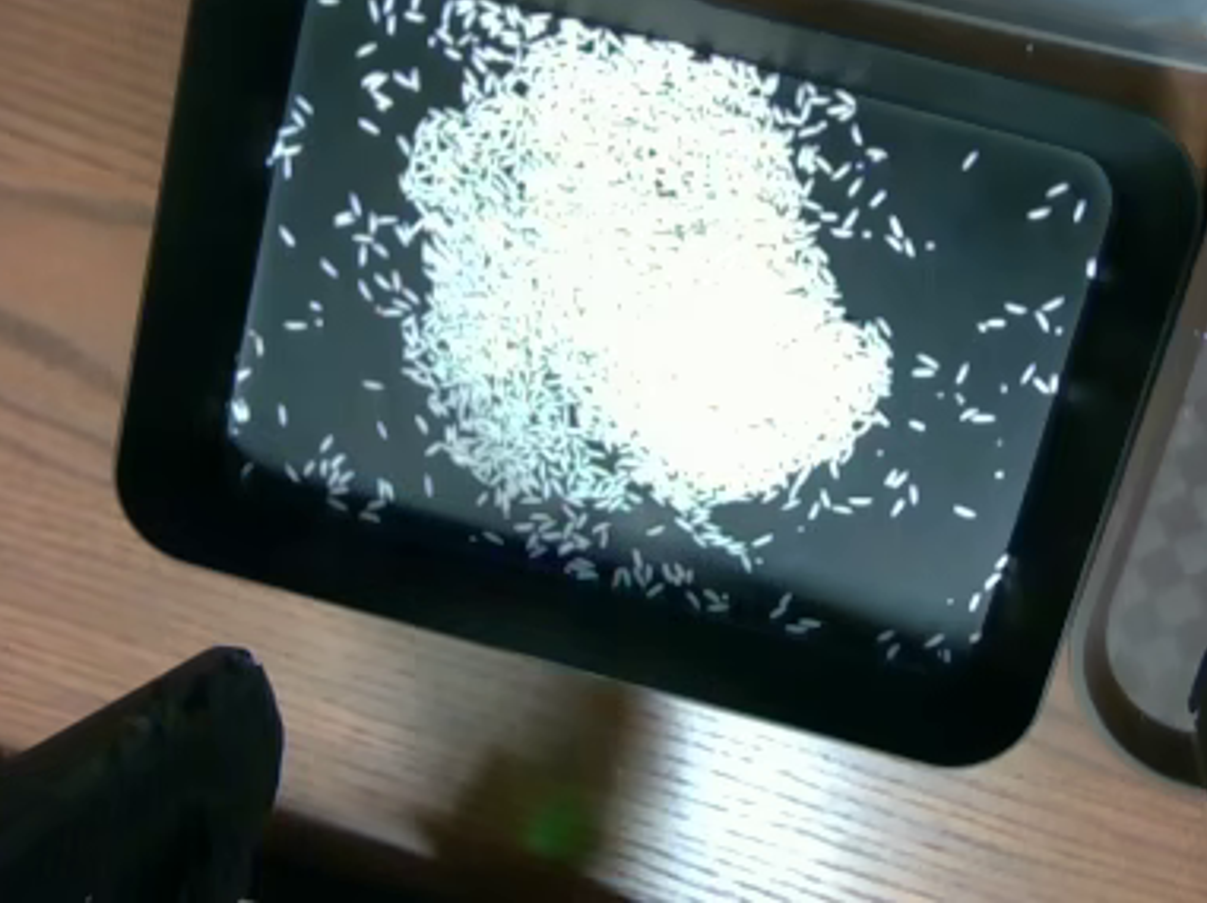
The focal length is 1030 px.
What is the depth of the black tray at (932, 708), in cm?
29.3
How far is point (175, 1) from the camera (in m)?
0.31
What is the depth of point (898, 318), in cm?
30.8
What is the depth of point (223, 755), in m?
0.09
